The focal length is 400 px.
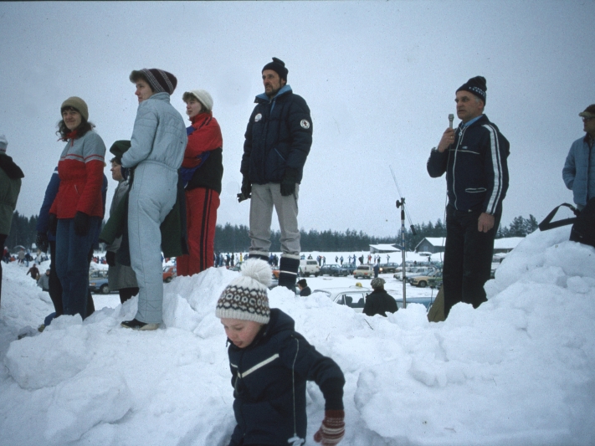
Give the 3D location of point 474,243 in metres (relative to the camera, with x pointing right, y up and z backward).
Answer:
(1.46, -0.17, -3.37)

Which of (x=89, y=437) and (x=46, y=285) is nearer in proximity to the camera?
(x=89, y=437)

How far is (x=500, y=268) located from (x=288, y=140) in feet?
7.36

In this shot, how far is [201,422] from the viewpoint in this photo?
215 centimetres

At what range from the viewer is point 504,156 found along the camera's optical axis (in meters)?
3.50

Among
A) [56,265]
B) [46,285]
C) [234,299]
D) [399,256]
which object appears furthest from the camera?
[399,256]

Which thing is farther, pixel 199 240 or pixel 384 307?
pixel 384 307

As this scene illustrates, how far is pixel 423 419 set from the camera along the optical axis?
1.98 meters

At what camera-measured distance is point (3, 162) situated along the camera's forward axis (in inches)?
171

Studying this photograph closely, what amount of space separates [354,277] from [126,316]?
37193 mm

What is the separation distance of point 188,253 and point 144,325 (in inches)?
35.6

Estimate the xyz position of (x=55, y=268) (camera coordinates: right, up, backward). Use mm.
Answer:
(-2281, -426, -3722)

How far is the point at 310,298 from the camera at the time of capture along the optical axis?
11.0ft

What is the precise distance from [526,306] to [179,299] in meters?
2.53

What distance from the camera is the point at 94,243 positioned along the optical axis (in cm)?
400

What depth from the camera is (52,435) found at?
2028mm

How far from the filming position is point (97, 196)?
3.57 metres

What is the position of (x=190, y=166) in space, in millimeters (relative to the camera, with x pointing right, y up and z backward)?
(-1092, 570, -4054)

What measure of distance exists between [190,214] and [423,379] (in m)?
2.71

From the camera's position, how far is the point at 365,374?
7.33 feet

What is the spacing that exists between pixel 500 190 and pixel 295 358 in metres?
2.47

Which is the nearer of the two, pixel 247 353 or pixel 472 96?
pixel 247 353

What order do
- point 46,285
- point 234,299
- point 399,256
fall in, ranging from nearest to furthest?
point 234,299 < point 46,285 < point 399,256
